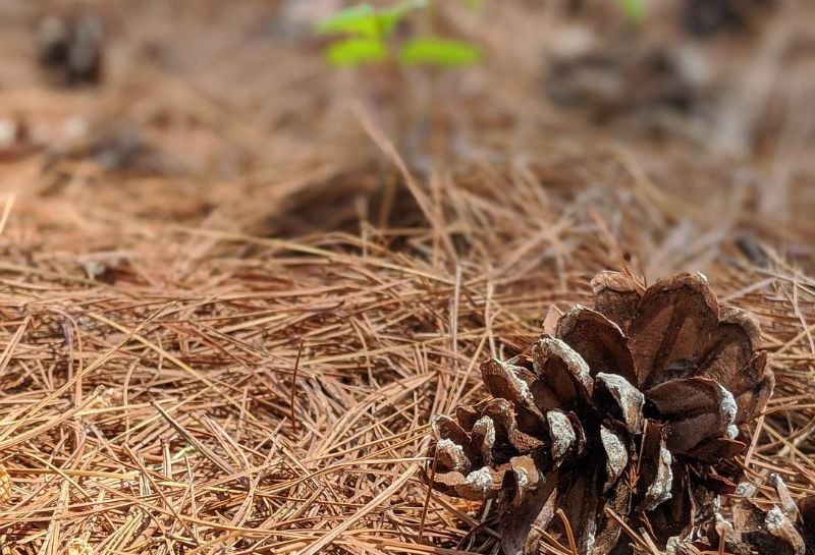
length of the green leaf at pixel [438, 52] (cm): 3.8
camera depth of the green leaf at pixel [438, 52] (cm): 51.3
